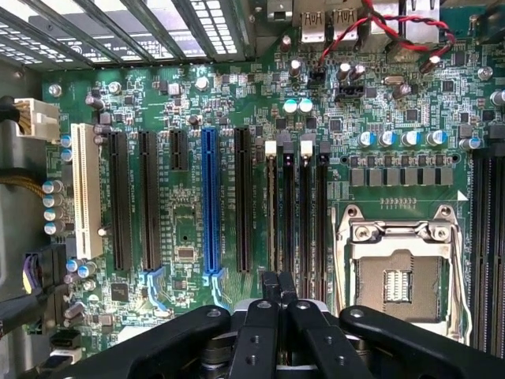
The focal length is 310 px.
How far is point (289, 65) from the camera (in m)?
0.192
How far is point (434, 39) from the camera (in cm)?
15.7
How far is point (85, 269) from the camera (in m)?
0.203
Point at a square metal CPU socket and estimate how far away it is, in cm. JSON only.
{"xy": [397, 272], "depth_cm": 19.1}
